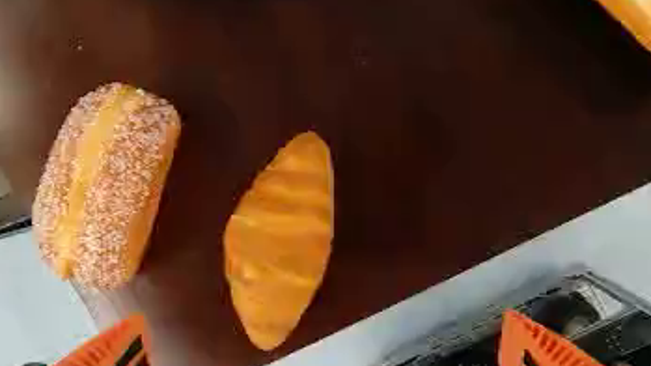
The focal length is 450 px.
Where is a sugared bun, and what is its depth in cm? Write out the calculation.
Position in the image: (97, 197)
Edges: (74, 277), (130, 86)
Apparent span = sqrt((130 - 74)**2 + (277 - 86)**2) = 199 px
Real span ~ 12.2 cm
Distance from the camera = focal length * real span / apparent span = 450 * 12.2 / 199 = 27.6 cm
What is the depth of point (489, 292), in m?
1.029
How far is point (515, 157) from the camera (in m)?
0.278
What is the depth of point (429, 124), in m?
0.281
